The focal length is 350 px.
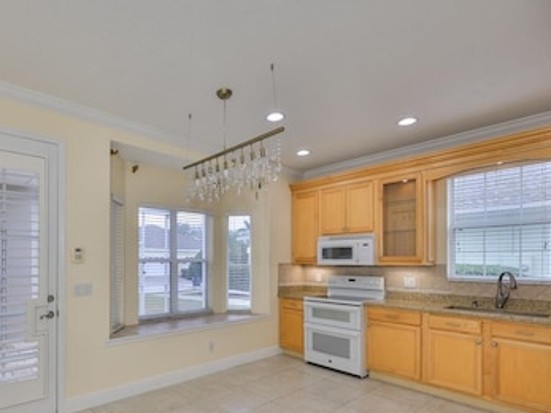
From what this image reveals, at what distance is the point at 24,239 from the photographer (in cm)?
247

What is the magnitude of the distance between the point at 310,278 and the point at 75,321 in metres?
3.53

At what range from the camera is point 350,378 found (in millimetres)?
4044

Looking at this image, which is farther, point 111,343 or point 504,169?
point 504,169

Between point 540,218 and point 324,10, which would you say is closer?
point 324,10

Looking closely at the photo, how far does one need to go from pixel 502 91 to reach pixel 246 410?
3.42 metres

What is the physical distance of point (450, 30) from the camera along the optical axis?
2.52 meters

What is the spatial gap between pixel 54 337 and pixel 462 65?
3.78m

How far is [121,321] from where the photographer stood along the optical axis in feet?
11.9

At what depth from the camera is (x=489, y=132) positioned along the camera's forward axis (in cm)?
423

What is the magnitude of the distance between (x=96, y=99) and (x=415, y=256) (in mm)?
3712

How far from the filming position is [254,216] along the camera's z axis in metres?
4.98

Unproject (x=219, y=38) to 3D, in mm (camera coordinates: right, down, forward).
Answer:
(-395, -1011, 2298)

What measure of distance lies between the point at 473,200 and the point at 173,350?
3.57 m

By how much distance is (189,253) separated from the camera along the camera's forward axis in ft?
15.2

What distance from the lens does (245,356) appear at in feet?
14.1

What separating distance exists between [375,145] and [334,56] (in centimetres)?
214

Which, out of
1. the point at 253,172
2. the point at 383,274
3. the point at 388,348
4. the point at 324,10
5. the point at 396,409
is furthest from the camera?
the point at 383,274

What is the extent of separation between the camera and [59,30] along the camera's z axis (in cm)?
204

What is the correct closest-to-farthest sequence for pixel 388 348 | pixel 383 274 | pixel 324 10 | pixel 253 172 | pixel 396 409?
pixel 324 10, pixel 253 172, pixel 396 409, pixel 388 348, pixel 383 274

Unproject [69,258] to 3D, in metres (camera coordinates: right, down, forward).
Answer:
(-1.85, 0.46, 2.73)

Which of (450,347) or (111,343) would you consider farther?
(450,347)

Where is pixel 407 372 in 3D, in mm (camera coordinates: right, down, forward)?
(1328, 1809, 3850)
